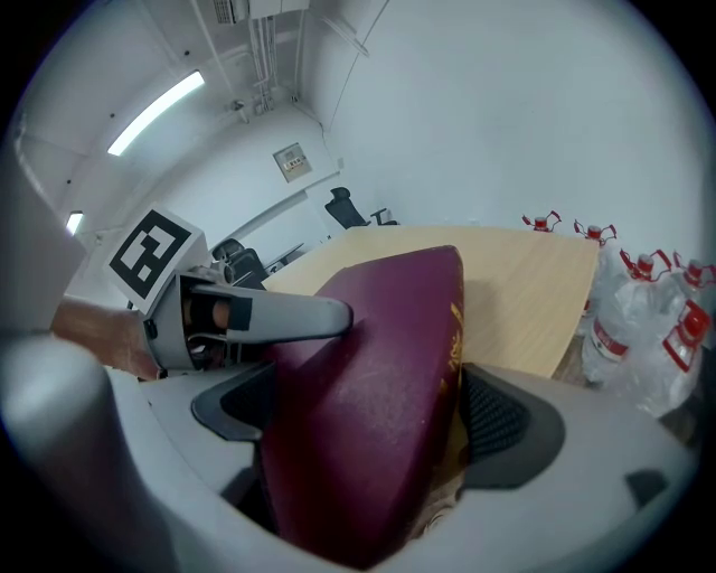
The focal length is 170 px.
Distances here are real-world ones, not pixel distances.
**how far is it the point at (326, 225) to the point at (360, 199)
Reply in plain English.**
72.8 centimeters

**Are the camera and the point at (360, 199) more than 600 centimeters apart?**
No.

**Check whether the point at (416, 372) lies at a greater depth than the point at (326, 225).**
No.

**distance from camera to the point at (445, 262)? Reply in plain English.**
That's 12.8 centimeters.

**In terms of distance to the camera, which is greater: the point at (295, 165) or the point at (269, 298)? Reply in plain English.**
My answer is the point at (295, 165).

